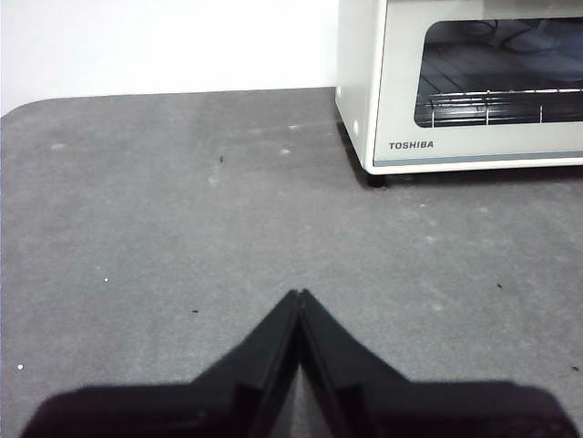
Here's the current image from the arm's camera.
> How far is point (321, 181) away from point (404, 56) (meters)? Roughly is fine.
0.15 m.
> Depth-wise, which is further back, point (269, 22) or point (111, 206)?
Point (269, 22).
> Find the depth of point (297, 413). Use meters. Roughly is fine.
0.22 m.
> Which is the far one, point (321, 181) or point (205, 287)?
Point (321, 181).
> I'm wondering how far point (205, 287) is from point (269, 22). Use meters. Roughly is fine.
0.50 m.
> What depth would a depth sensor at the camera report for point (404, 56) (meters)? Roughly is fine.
0.34 m.
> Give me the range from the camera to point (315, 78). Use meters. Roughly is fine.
0.70 m.
